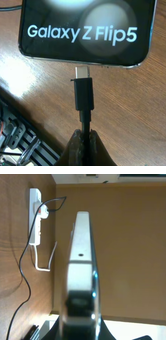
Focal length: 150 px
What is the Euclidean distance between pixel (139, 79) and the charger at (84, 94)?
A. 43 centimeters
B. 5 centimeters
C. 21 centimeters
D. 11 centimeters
C
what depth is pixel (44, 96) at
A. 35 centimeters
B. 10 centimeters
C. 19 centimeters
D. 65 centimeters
A
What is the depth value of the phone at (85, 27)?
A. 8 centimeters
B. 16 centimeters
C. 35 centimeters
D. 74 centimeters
A
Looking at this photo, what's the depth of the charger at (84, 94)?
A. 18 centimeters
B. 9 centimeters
B
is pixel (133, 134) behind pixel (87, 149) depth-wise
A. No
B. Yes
B
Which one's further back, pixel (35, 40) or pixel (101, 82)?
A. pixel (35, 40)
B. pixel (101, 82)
B
